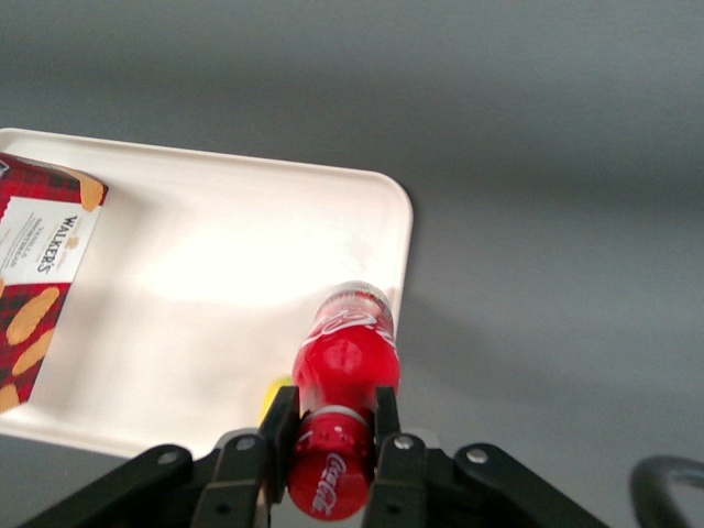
### Point (644, 317) and the bottle: which is further from the camera? Tell me briefly.
I'd go with point (644, 317).

